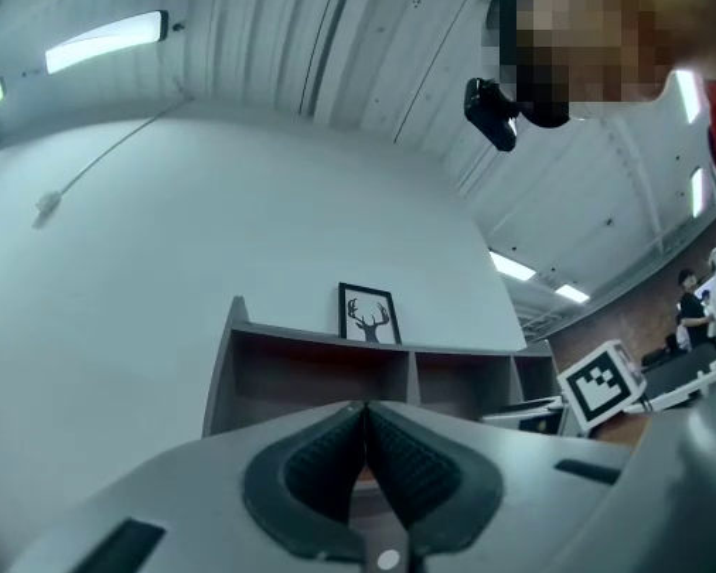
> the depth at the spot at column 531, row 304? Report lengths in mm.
3143 millimeters
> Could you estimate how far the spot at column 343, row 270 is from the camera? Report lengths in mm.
602 millimeters
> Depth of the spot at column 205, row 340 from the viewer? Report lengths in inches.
14.9 inches
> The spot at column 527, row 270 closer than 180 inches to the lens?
Yep
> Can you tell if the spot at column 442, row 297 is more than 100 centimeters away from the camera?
Nope
